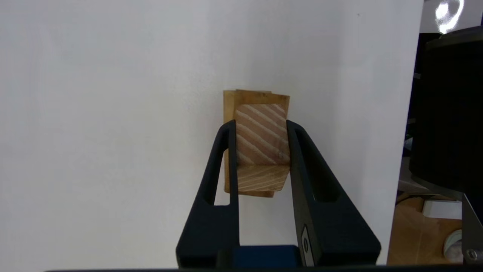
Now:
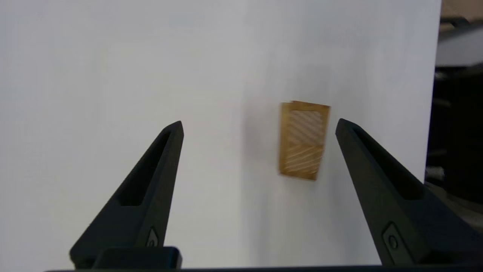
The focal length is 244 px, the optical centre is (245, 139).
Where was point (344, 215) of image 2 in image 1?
hidden
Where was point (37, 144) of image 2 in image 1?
out of view
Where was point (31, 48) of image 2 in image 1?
out of view
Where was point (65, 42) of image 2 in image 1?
out of view
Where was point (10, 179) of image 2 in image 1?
out of view
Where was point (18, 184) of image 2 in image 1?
out of view
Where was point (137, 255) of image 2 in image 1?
on the gripper
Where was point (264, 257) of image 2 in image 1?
out of view
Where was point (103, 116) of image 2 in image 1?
out of view
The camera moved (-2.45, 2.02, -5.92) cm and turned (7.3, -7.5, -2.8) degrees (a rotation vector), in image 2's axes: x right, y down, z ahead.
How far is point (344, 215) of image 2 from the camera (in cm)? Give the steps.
Same point in image 1: hidden, so can't triangulate
Estimated depth ≈ 23.3 cm
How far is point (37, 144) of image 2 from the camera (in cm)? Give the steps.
Same point in image 1: out of view, so can't triangulate
Estimated depth ≈ 25.9 cm
